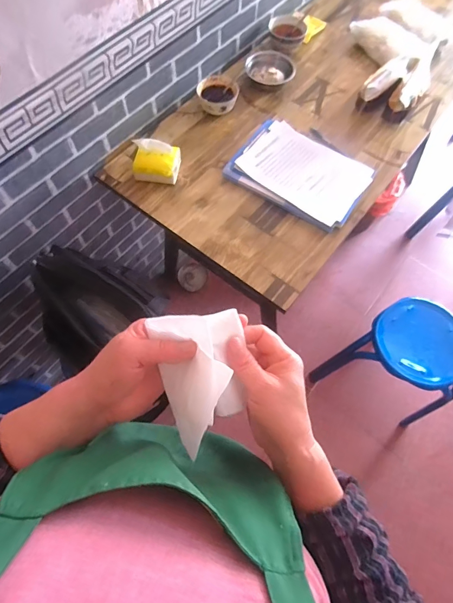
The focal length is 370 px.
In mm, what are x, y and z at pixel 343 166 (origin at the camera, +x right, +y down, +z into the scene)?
(299, -346, 956)

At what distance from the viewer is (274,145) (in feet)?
3.179

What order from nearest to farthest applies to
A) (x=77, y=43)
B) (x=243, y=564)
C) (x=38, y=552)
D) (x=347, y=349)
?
(x=38, y=552) < (x=243, y=564) < (x=77, y=43) < (x=347, y=349)

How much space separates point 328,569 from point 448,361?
0.923 m

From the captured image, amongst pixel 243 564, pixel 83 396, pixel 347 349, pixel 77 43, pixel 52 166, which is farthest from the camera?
pixel 347 349

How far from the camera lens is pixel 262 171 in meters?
0.927

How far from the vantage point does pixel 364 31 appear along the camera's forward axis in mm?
1136

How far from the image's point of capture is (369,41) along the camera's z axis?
1.135 meters

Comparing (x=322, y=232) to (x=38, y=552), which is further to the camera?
(x=322, y=232)

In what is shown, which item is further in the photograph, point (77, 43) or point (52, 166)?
point (52, 166)

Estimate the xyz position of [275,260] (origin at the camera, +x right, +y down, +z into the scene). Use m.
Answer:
(0.113, -0.096, 0.861)

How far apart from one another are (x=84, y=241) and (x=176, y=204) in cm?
34.3

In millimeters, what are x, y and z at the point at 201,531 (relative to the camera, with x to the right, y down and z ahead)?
(-18, 163, 264)

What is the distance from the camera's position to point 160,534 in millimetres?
250

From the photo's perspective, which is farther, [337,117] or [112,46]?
[337,117]

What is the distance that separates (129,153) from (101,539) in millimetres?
936

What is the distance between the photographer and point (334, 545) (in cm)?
33.1

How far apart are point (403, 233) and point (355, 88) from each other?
0.866 m

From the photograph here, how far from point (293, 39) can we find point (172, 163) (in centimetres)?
63.7

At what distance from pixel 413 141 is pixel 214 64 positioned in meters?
0.607

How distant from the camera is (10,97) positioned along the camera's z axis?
0.690 m

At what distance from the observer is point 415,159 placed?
179.6 cm

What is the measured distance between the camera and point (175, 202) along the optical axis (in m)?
0.932
